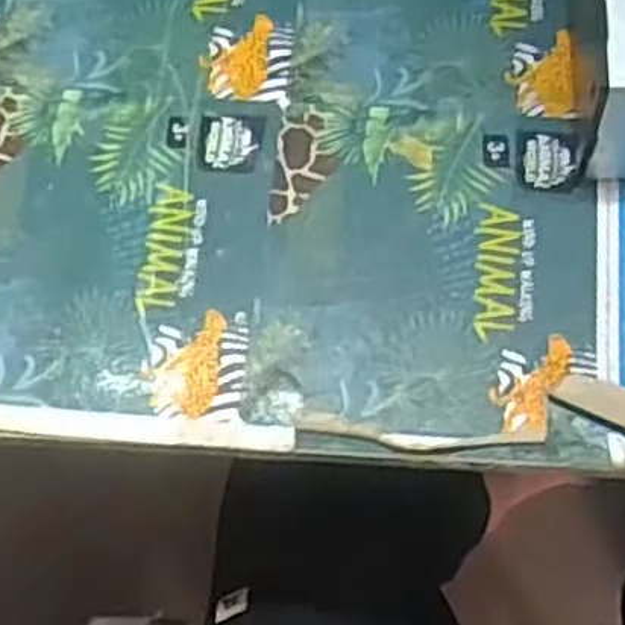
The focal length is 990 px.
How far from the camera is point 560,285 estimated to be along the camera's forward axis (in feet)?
1.325

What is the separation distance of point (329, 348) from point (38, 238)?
0.450ft

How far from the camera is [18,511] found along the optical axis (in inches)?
48.87

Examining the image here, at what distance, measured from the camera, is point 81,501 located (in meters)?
1.240

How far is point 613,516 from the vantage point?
104.3 centimetres

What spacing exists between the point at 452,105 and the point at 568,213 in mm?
72

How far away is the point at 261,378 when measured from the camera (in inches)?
16.05

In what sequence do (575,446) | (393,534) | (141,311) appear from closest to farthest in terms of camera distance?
(575,446) < (141,311) < (393,534)

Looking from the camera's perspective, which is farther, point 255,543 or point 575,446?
point 255,543

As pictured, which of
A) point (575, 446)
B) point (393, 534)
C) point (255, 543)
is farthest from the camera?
point (393, 534)

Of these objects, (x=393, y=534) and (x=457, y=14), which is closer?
(x=457, y=14)

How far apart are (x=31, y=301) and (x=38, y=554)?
88.4 centimetres

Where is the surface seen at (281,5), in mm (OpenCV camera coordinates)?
(-15, -146, 462)

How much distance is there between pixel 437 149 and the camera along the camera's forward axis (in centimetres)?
42.8

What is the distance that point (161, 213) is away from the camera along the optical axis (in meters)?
0.435

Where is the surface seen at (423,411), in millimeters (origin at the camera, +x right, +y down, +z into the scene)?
(45, 39, 394)

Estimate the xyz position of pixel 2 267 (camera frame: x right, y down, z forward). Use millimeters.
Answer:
(-131, -20, 436)

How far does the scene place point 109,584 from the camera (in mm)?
1234

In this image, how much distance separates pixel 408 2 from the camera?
0.456 meters

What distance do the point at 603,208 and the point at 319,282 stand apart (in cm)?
12.5

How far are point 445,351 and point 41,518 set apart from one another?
0.947 m

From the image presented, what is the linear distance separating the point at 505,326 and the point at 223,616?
11.69 inches
